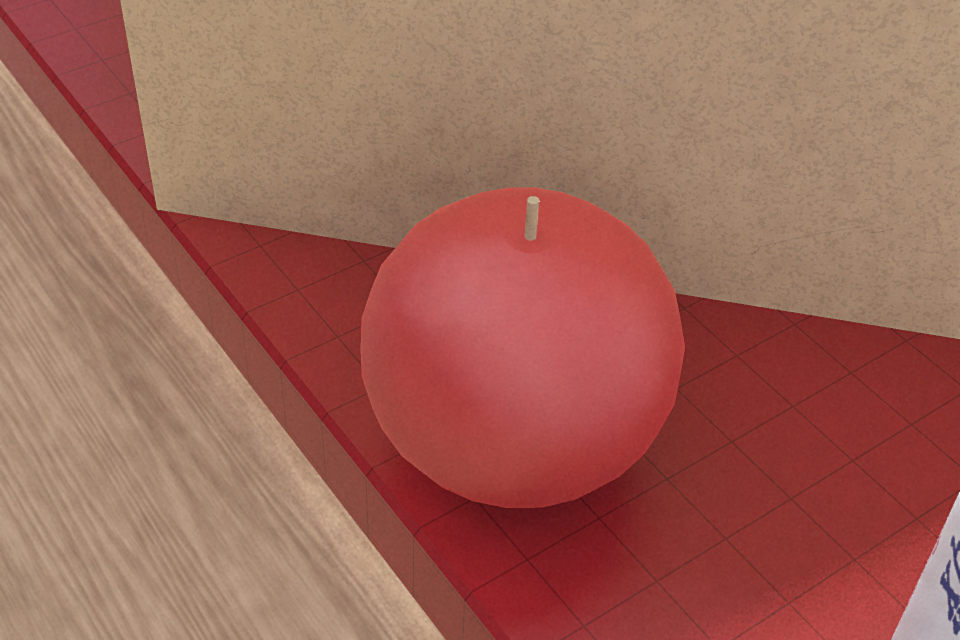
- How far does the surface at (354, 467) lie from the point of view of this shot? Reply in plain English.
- About 341 millimeters.
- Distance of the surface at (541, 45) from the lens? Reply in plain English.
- The camera is 334 millimeters from the surface at (541, 45).
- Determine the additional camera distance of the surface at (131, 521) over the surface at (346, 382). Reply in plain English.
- By about 852 millimeters.
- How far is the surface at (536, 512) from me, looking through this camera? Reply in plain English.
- Somewhere near 328 millimeters.
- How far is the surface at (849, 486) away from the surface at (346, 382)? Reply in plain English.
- The distance is about 128 millimeters.
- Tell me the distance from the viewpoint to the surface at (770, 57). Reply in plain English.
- About 324 millimeters.
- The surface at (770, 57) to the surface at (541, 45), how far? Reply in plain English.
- 54 millimeters
